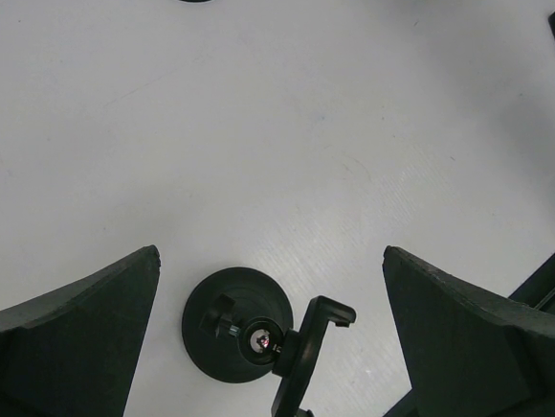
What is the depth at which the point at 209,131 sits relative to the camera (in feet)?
1.403

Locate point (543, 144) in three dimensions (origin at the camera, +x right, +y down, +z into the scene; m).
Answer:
(0.356, -0.086, 0.501)

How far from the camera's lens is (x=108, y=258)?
14.79 inches

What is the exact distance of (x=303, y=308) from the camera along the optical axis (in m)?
0.396

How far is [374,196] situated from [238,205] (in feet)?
0.523

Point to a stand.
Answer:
[239,325]

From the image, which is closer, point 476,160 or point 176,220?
point 176,220

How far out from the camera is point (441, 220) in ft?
1.471

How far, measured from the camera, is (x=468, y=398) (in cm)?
8.5

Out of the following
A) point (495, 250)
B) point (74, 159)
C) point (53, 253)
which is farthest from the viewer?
point (495, 250)

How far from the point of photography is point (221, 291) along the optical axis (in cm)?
37.4

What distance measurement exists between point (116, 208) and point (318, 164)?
0.227m

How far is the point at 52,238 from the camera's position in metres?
0.371

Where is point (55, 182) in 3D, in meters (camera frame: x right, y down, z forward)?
(-0.230, -0.027, 0.385)

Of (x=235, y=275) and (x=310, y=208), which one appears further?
(x=310, y=208)

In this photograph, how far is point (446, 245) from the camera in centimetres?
44.1

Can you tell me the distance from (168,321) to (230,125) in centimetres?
22.4
